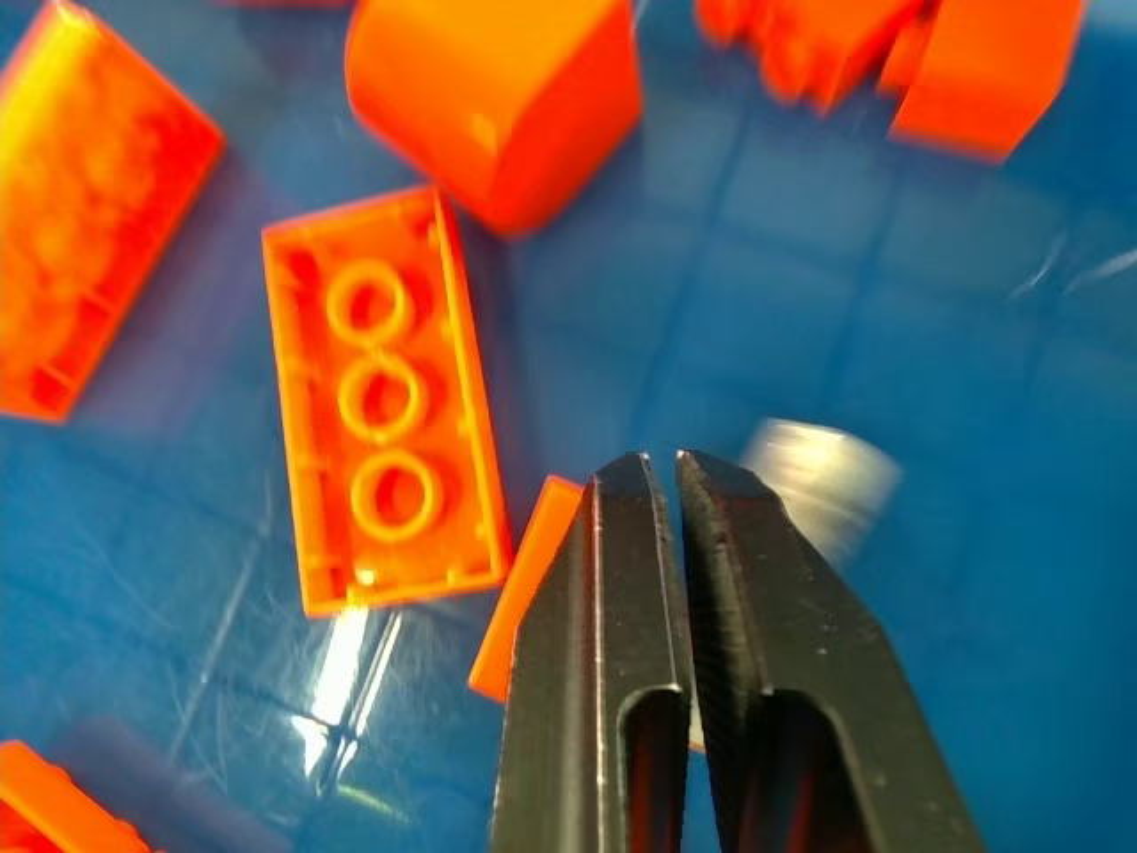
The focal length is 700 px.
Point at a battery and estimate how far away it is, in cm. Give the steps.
Pixel: (819, 477)
Edge pixels: (757, 434), (873, 519)
Size in the image = √((873 - 757)² + (519 - 434)²) = 144 px
Actual size ≈ 2.3 cm
Distance = focal length · actual size / size in the image = 700 · 2.3 / 144 = 11.2 cm
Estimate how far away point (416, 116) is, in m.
0.106
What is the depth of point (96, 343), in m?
0.133
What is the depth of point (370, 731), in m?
0.117
